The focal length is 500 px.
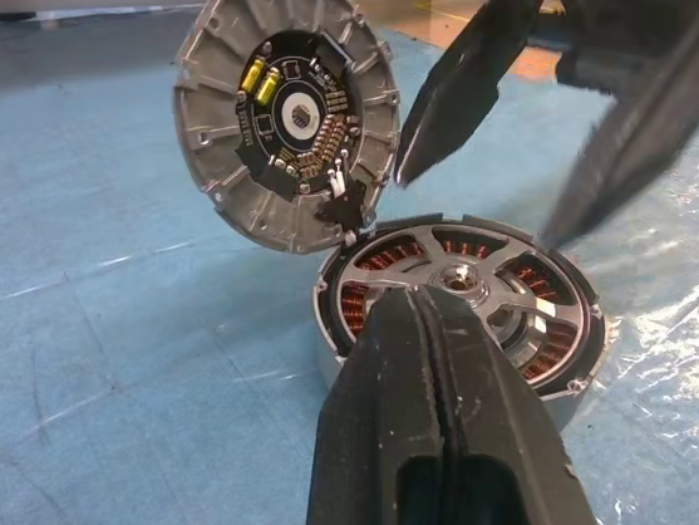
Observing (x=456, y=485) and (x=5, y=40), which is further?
(x=5, y=40)

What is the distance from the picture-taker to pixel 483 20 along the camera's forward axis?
16.0 cm

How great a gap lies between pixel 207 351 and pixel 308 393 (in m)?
0.04

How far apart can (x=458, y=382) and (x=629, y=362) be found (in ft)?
0.48

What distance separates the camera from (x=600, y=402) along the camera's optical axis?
0.17 meters

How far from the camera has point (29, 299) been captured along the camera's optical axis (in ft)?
0.67

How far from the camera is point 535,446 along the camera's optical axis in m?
0.06

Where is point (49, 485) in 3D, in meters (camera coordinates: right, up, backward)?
(-0.087, -0.064, -0.143)

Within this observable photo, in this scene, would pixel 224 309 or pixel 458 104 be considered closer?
pixel 458 104

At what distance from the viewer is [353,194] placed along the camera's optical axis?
0.18 metres

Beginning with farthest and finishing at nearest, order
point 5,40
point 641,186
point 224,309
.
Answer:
point 5,40 → point 224,309 → point 641,186

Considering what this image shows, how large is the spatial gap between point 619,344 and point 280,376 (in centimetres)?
12.9

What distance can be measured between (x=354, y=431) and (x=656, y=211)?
26.6 centimetres

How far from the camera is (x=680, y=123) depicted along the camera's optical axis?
116mm

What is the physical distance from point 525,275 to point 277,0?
0.395ft

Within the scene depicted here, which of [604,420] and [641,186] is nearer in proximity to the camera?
[641,186]

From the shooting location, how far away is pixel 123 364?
17.7 centimetres

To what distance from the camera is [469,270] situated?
0.562 feet

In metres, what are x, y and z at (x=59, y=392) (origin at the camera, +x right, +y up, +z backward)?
(-0.098, -0.044, -0.168)

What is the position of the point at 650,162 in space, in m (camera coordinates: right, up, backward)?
(0.072, 0.024, -0.116)

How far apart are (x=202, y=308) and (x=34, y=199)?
5.43 inches

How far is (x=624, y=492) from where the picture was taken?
144mm

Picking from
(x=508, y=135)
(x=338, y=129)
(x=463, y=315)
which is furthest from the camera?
(x=508, y=135)
